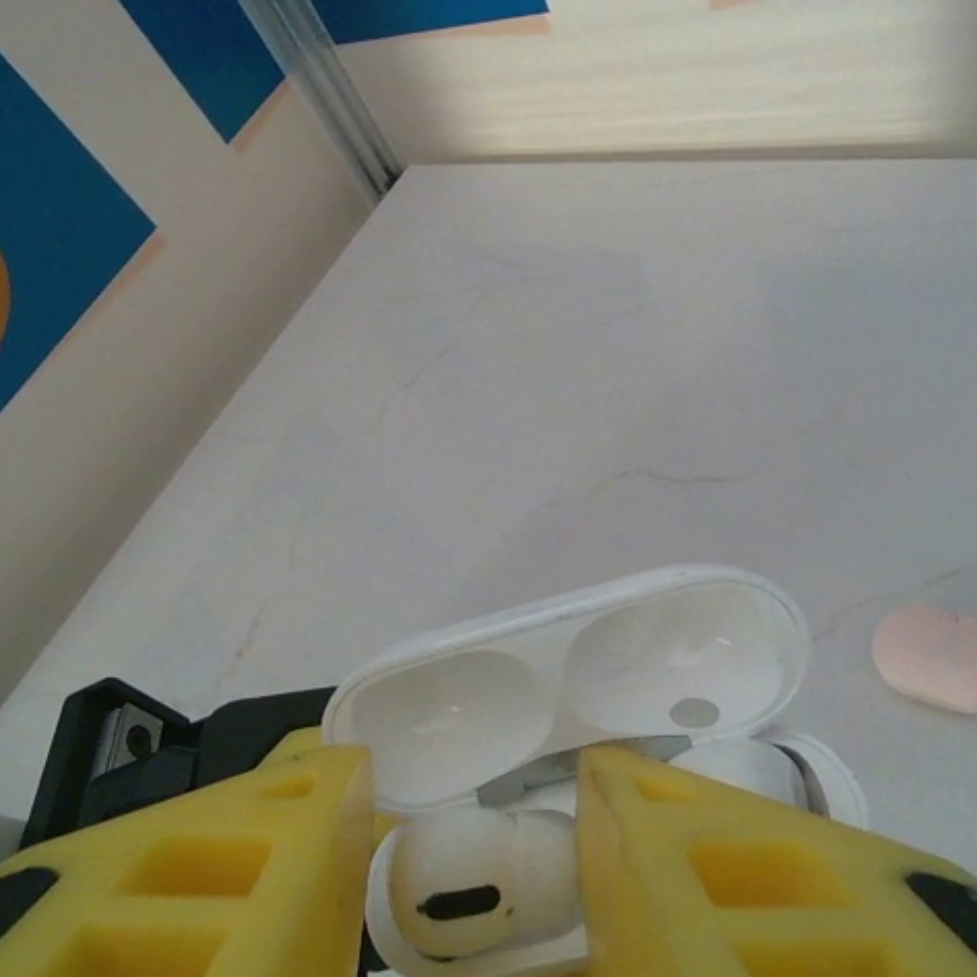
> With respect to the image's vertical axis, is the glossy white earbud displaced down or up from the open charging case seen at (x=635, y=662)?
down
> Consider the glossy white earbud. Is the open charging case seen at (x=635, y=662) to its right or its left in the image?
right
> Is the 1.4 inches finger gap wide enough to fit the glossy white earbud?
yes
